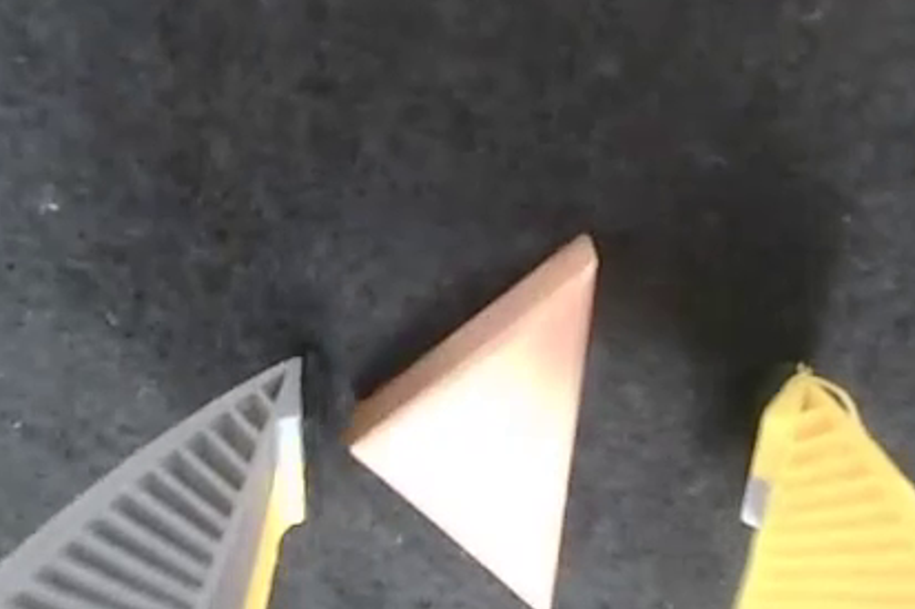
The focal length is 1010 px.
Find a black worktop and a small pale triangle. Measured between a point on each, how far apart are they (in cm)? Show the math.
Black worktop: pixel (16, 52), depth ≈ 10.8 cm
Small pale triangle: pixel (484, 432), depth ≈ 12.2 cm
Difference across the image ≈ 6.8 cm
Depth difference = 12.2 - 10.8 = 1.4 cm
Distance = √(difference across the image² + depth difference²) = √(6.8² + 1.4²) = 6.9 cm
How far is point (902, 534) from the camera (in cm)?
9.5
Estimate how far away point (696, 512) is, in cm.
12.7
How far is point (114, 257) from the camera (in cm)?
11.7
